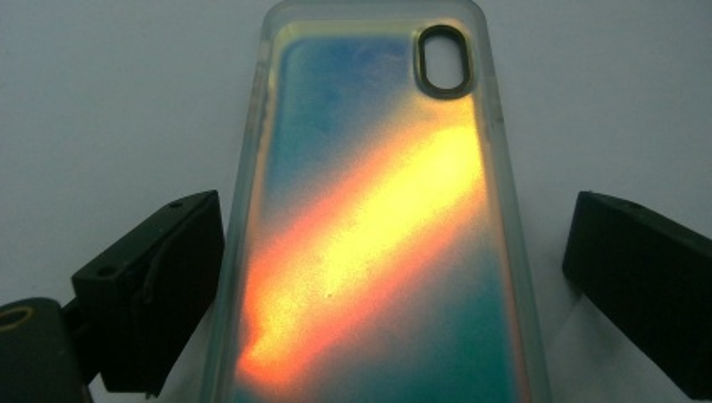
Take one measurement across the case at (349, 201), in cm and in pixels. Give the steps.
Physical span ≈ 8.1 cm
Edge pixels: (234, 201), (516, 201)
Span in the image = 516 − 234 = 282 px
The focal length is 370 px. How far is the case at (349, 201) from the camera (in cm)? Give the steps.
Depth = focal length × physical span ÷ span in the image = 370 × 8.1 ÷ 282 = 10.6 cm
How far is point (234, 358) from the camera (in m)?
0.089
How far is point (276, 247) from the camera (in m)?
0.100
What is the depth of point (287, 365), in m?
0.088
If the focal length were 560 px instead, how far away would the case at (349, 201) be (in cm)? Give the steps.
Depth = focal length × physical span ÷ span in the image = 560 × 8.1 ÷ 282 = 16.1 cm
